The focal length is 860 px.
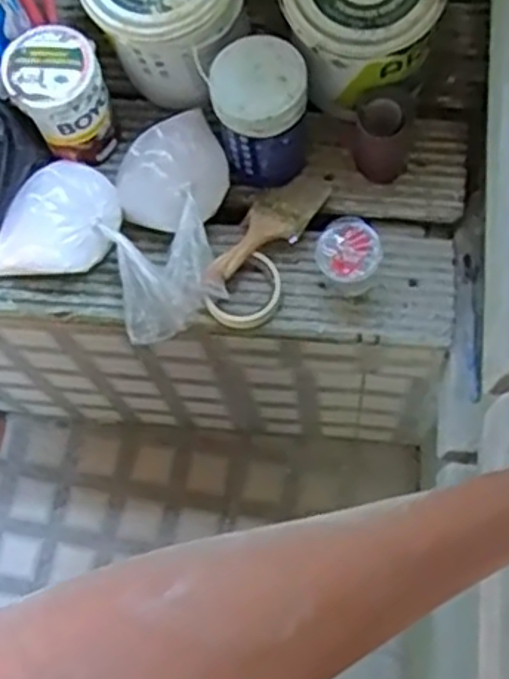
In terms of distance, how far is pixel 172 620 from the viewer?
30.3cm

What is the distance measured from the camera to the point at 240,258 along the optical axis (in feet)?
3.437

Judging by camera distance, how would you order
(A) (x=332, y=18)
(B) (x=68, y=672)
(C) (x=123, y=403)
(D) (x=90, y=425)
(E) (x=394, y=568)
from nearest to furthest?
(B) (x=68, y=672)
(E) (x=394, y=568)
(A) (x=332, y=18)
(C) (x=123, y=403)
(D) (x=90, y=425)

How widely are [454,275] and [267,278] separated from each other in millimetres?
234

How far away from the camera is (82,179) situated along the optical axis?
1053 mm

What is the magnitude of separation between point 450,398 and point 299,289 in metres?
0.231

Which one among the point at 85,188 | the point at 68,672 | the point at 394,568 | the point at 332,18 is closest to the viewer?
the point at 68,672

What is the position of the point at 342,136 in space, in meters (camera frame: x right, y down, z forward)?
(0.115, -0.263, 1.124)

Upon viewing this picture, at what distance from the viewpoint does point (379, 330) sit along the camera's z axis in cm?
103.9

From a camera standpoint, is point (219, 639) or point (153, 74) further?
point (153, 74)

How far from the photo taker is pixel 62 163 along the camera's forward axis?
42.67 inches

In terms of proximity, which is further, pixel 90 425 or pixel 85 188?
pixel 90 425

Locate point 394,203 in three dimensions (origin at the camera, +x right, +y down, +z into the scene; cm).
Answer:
(18.0, -17.4, 110.3)

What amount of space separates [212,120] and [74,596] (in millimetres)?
908

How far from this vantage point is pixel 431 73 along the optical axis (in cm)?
112.4

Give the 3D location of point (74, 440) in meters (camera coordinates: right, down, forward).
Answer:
(-0.336, 0.189, 1.607)

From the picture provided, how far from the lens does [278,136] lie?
40.47 inches

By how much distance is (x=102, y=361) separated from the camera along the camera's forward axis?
1236 millimetres

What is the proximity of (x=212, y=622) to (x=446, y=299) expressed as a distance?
31.36 inches

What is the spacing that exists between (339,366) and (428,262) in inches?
7.55

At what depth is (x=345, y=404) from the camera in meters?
1.351

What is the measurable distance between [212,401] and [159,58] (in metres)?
0.579
